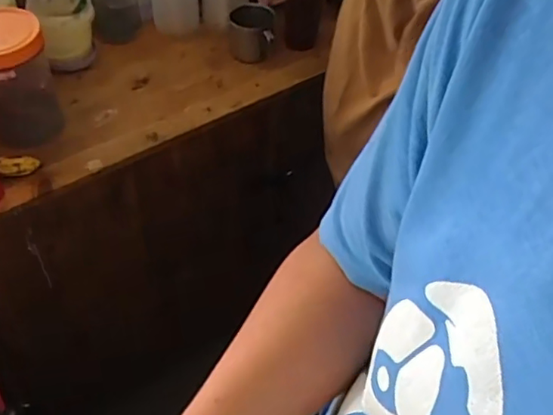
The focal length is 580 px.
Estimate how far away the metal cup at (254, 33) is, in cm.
106.6
